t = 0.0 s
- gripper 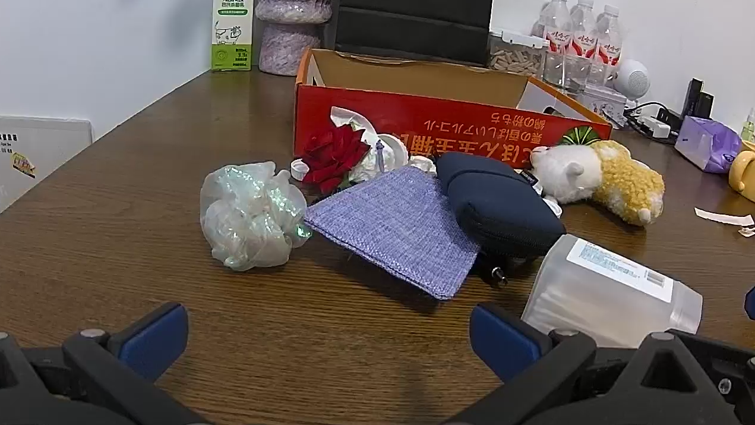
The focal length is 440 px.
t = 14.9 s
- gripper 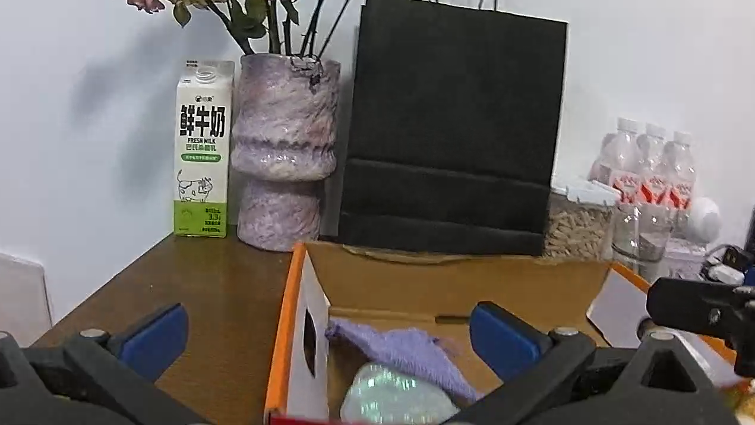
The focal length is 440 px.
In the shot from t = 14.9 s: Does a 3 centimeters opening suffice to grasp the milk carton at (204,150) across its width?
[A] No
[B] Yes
A
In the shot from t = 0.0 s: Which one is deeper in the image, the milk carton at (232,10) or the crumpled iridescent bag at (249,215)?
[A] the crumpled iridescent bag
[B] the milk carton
B
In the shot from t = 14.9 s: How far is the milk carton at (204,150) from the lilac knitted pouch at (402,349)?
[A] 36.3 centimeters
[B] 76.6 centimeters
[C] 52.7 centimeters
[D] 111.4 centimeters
A
